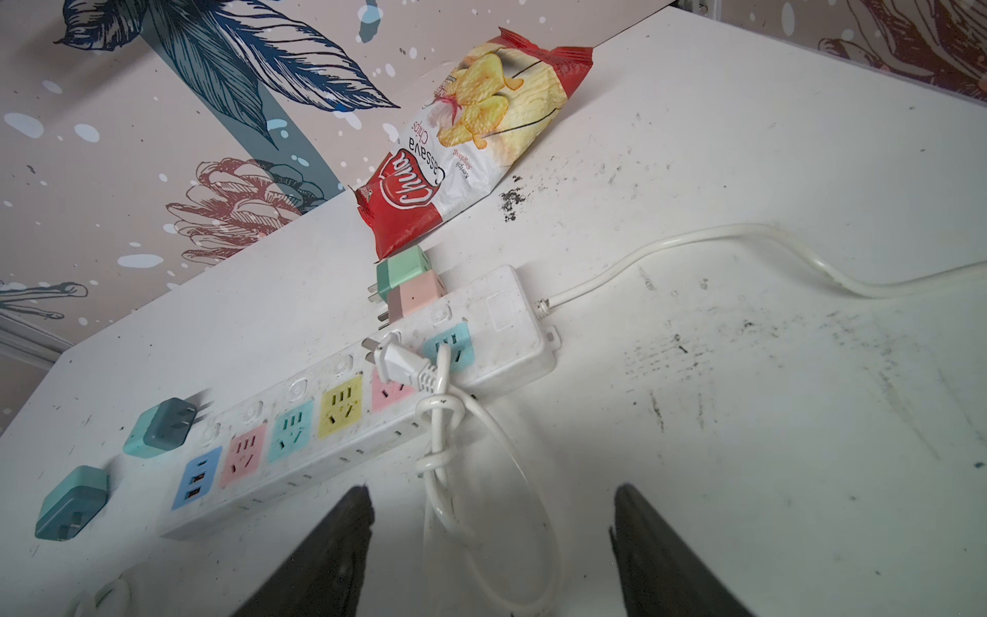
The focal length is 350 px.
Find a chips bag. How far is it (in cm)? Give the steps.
Location: (509, 88)
Edges: (376, 243), (541, 49)
Apparent span = sqrt((541 - 376)**2 + (243 - 49)**2) = 255 px
Actual span ~ 24.9 cm
Distance = focal length * actual span / apparent span = 350 * 24.9 / 255 = 34.2 cm
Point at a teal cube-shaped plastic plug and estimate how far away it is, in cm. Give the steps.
Location: (409, 264)
Edges: (376, 286), (423, 253)
Apparent span = sqrt((423 - 376)**2 + (286 - 253)**2) = 57 px
Actual span ~ 5.0 cm
Distance = focal length * actual span / apparent span = 350 * 5.0 / 57 = 30.7 cm
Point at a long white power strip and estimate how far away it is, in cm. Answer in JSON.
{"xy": [330, 418], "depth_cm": 23.7}
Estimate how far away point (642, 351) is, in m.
0.209
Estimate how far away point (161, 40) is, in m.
0.418
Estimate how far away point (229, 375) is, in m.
0.371
